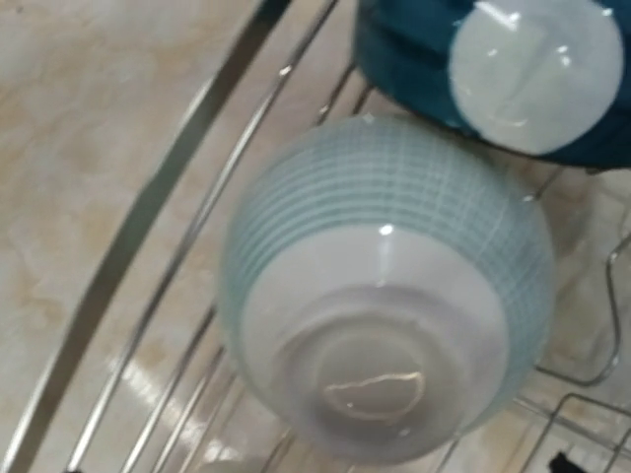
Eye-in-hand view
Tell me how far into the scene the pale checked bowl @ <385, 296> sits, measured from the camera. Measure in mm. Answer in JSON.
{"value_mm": 112}

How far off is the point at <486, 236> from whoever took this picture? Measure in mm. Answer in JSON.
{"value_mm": 118}

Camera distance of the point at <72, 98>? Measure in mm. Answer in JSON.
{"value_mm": 272}

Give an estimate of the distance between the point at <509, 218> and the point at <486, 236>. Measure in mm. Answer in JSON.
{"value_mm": 10}

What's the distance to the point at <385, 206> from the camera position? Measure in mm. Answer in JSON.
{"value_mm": 119}

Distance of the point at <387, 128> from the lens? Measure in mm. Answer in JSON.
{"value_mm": 136}

